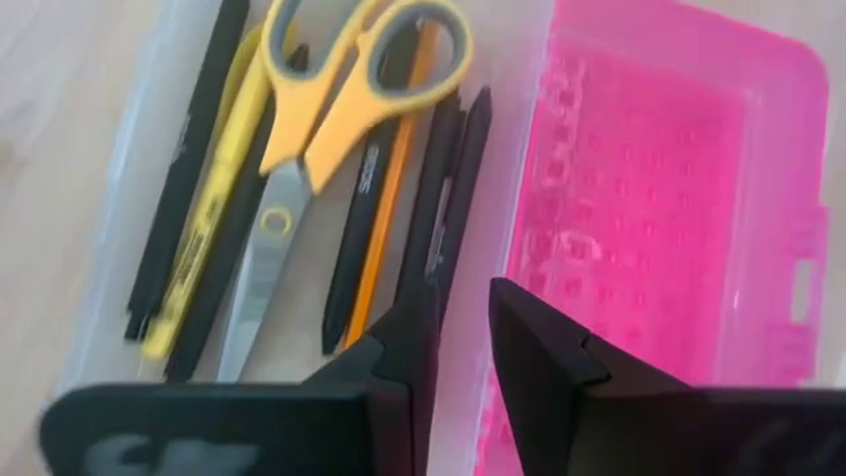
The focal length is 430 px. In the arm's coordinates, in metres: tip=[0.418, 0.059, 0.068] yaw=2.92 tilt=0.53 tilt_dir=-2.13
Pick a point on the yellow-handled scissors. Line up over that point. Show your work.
Yellow-handled scissors: at (304, 158)
Spot straight below the gripper: (414, 304)
Gap right in the picture ≈ -0.045 m
Gap up in the picture ≈ 0.054 m
Picture right, in the arm's axes = (cos(yaw), sin(yaw)) = (cos(2.92), sin(2.92)) = (-0.976, 0.220)
Picture up, in the arm's axes = (-sin(yaw), cos(yaw)) = (-0.220, -0.976)
Move = gap right × picture right + gap up × picture up = -0.045 × (-0.976, 0.220) + 0.054 × (-0.220, -0.976) = (0.032, -0.063) m
New position = tip + move = (0.418, 0.059) + (0.032, -0.063) = (0.450, -0.004) m
Length of the move = √(0.032² + (-0.063)²) = 0.071 m
Lined up already (within 0.02 m)? 0.071 ≥ 0.02, so no
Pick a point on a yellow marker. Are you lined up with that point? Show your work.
Yellow marker: at (247, 105)
Spot straight below the gripper: (414, 304)
Gap right in the picture ≈ -0.067 m
Gap up in the picture ≈ 0.074 m
Picture right, in the arm's axes = (cos(yaw), sin(yaw)) = (cos(2.92), sin(2.92)) = (-0.976, 0.220)
Picture up, in the arm's axes = (-sin(yaw), cos(yaw)) = (-0.220, -0.976)
Move = gap right × picture right + gap up × picture up = -0.067 × (-0.976, 0.220) + 0.074 × (-0.220, -0.976) = (0.049, -0.087) m
New position = tip + move = (0.418, 0.059) + (0.049, -0.087) = (0.467, -0.028) m
Length of the move = √(0.049² + (-0.087)²) = 0.100 m
Lined up (within 0.02 m)? 0.100 ≥ 0.02, so no
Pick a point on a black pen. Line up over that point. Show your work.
Black pen: at (194, 138)
Spot straight below the gripper: (414, 304)
Gap right in the picture ≈ -0.085 m
Gap up in the picture ≈ 0.060 m
Picture right, in the arm's axes = (cos(yaw), sin(yaw)) = (cos(2.92), sin(2.92)) = (-0.976, 0.220)
Picture up, in the arm's axes = (-sin(yaw), cos(yaw)) = (-0.220, -0.976)
Move = gap right × picture right + gap up × picture up = -0.085 × (-0.976, 0.220) + 0.060 × (-0.220, -0.976) = (0.070, -0.077) m
New position = tip + move = (0.418, 0.059) + (0.070, -0.077) = (0.488, -0.018) m
Length of the move = √(0.070² + (-0.077)²) = 0.104 m
Lined up already (within 0.02 m)? 0.104 ≥ 0.02, so no
